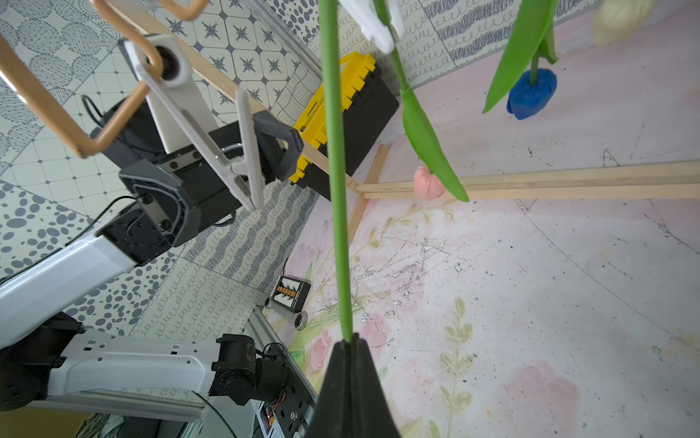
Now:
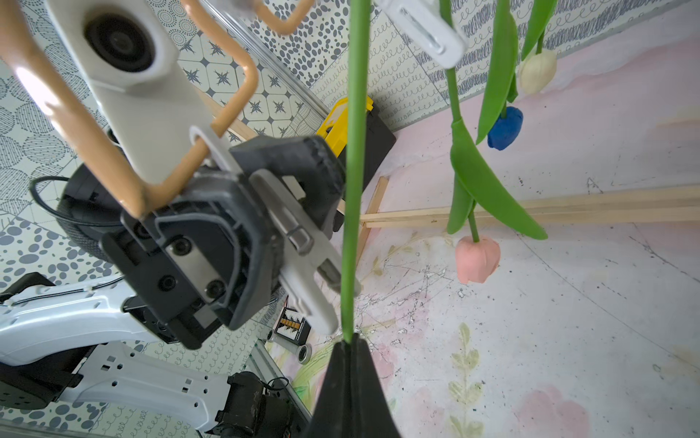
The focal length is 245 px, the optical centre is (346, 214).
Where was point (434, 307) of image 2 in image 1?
[430, 280]
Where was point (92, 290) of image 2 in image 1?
moved
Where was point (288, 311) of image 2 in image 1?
[284, 279]
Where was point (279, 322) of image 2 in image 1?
[276, 289]
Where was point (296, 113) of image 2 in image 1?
[293, 73]
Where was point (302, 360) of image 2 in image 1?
[298, 327]
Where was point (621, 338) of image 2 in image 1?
[622, 318]
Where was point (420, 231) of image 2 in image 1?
[420, 203]
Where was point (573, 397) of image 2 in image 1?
[565, 374]
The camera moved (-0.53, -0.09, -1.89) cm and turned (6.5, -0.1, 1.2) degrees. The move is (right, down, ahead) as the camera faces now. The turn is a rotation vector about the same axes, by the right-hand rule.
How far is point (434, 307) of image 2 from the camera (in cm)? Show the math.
In image 1: (430, 280)
Lens distortion: small
With the camera's turn undone = (430, 280) rotated by (-6.5, 0.1, -1.2) degrees = (435, 309)
Disparity in y = 309 − 307 = 2 px, too small to triangulate
Depth ≈ 37.6 cm
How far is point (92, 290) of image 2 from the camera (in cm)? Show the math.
In image 1: it moved, so can't triangulate
Depth ≈ 23.9 cm
